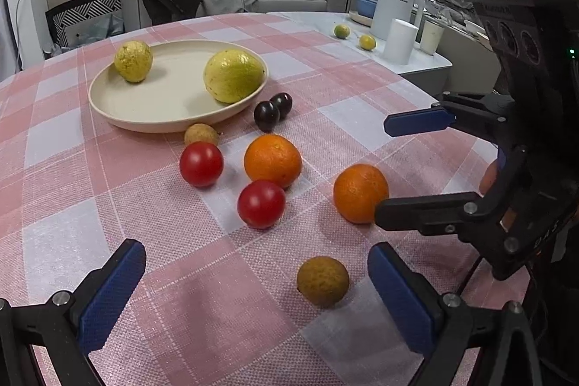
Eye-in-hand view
How far back from the lens is the rough green-yellow fruit at (232, 74)? [centimetres] Just the number.
26.2

What does the rough green-yellow fruit at (232, 74) measure across? [centimetres] Just the number.
6.2

Report the point-to-point distance between the rough green-yellow fruit at (232, 74) and the plate at (172, 99). [centimetres] Just the number.
9.4

camera to the white kettle at (396, 1) distance pls
[centimetres] Just the number.
85.0

